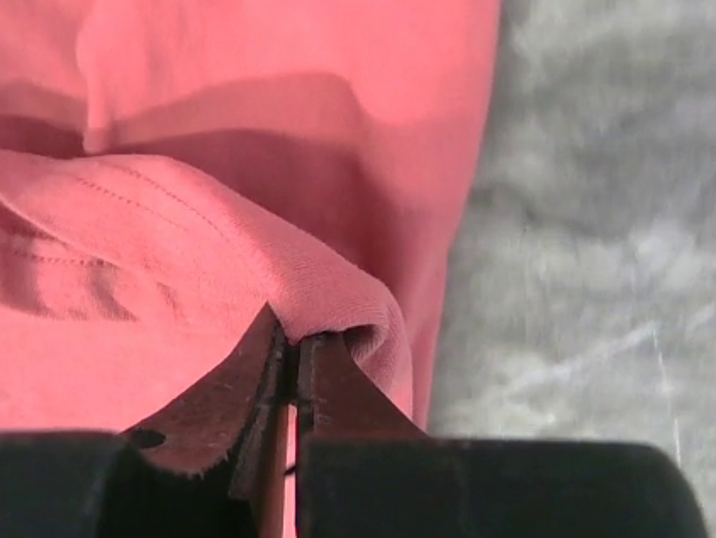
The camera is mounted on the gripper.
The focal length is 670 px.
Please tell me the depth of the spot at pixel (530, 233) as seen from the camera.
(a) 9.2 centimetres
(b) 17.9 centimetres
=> b
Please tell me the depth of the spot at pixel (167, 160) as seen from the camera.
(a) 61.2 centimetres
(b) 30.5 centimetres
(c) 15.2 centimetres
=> c
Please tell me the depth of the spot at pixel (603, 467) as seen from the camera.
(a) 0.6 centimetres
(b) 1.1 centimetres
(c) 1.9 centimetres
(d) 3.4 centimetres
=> d
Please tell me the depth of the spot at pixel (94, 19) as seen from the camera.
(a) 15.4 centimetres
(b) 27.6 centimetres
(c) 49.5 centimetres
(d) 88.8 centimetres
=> a
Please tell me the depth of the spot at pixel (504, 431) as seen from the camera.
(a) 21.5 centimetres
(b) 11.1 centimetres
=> a
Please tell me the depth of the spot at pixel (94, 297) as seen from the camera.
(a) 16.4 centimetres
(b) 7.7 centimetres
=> a
